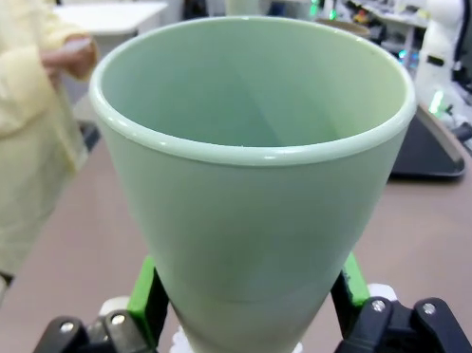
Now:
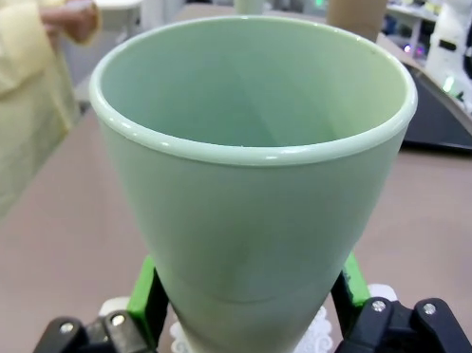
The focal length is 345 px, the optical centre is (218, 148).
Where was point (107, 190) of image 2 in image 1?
[112, 231]
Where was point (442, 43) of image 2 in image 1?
[429, 58]
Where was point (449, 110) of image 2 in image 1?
[433, 134]
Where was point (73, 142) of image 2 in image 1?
[79, 184]
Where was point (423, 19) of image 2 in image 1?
[416, 26]
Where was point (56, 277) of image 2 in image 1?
[73, 310]
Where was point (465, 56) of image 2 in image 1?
[453, 70]
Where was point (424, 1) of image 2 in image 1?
[416, 8]
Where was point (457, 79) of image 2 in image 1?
[446, 93]
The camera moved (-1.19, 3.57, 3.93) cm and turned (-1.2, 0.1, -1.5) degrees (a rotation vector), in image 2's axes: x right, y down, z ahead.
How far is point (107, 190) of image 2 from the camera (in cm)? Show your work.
Match in image 1: (112, 231)
Lens distortion: too large to triangulate
Depth ≈ 28.7 cm
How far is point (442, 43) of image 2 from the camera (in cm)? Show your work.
Match in image 1: (429, 58)
Lens distortion: too large to triangulate
Depth ≈ 79.4 cm
